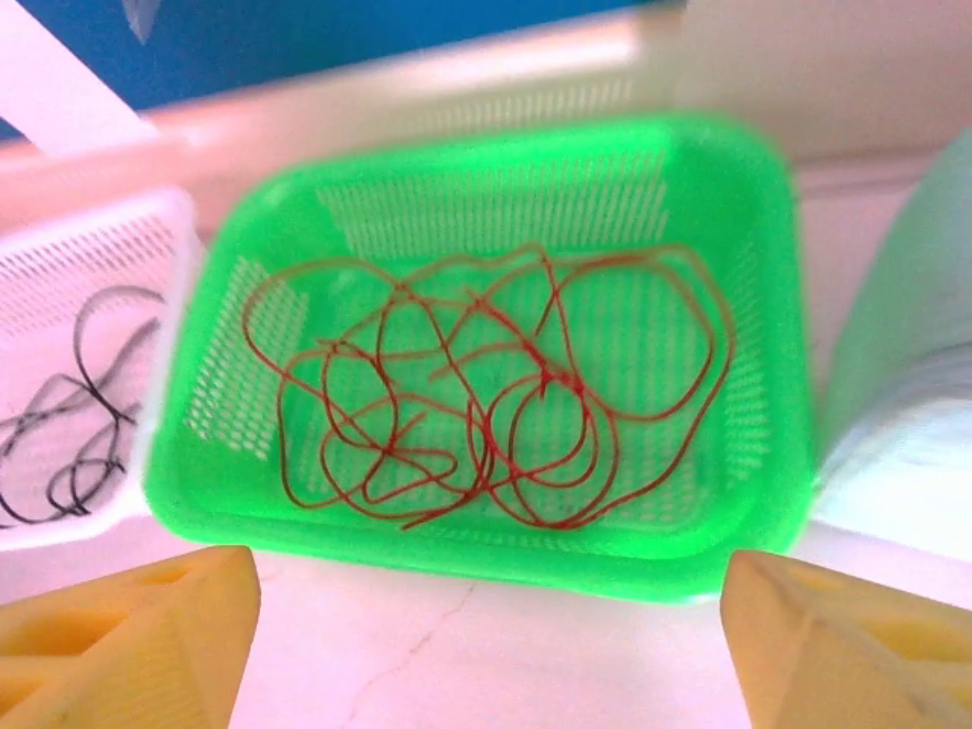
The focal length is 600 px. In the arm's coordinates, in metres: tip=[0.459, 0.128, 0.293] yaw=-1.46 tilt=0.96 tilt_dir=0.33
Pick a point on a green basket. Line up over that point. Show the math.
Green basket: at (457, 570)
Spot straight below the gripper: (633, 637)
Error right in the picture ≈ -0.070 m
Error up in the picture ≈ 0.026 m
Picture right, in the arm's axes = (cos(yaw), sin(yaw)) = (cos(-1.46), sin(-1.46)) = (0.111, -0.994)
Picture up, in the arm's axes = (-sin(yaw), cos(yaw)) = (0.994, 0.111)
Move = error right * picture right + error up * picture up = -0.070 * (0.111, -0.994) + 0.026 * (0.994, 0.111) = (0.018, 0.072) m
Goal = tip + move = (0.459, 0.128) + (0.018, 0.072) = (0.477, 0.200) m
Length of the move = sqrt(0.018^2 + 0.072^2) = 0.074 m
Lined up before moving (within 0.02 m)? 0.074 >= 0.02, so no
